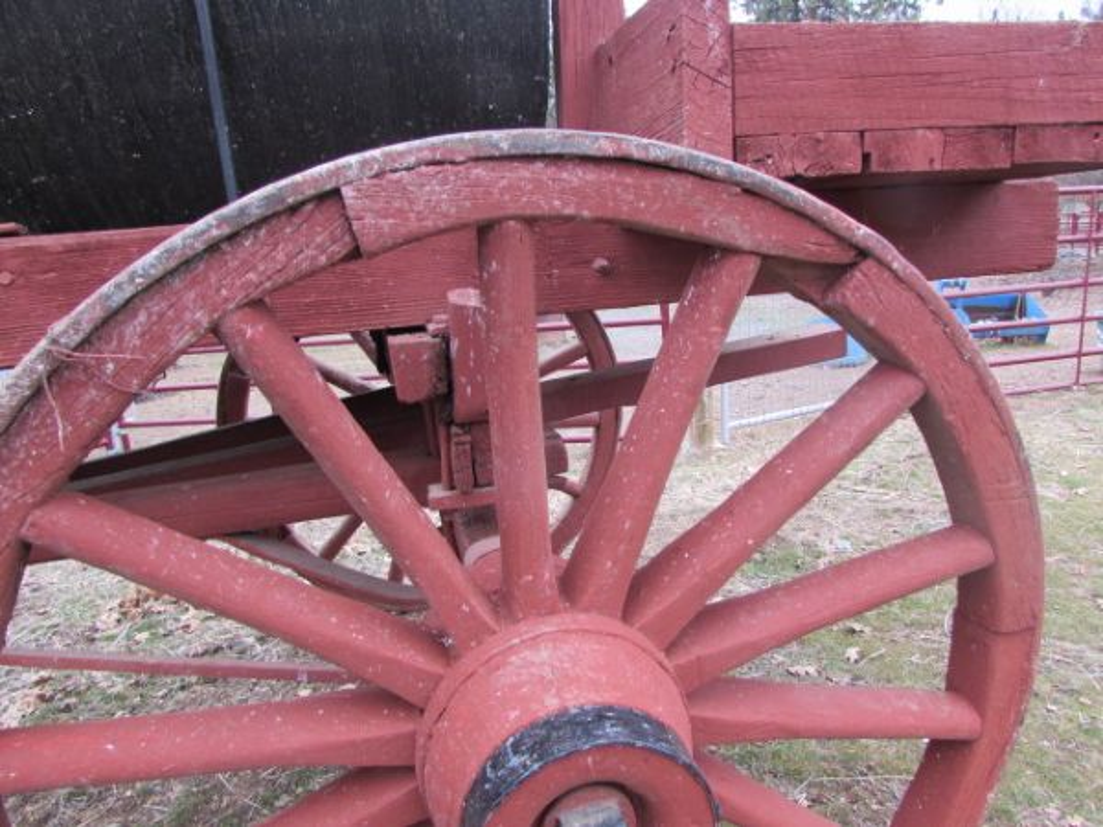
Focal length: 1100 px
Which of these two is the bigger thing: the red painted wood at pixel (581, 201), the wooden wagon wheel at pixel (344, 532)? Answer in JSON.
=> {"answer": "wooden wagon wheel"}
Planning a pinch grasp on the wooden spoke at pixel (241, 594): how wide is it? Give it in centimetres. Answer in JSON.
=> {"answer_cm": 5.8}
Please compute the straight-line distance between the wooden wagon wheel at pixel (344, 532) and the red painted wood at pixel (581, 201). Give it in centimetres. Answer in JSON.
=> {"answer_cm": 159.3}
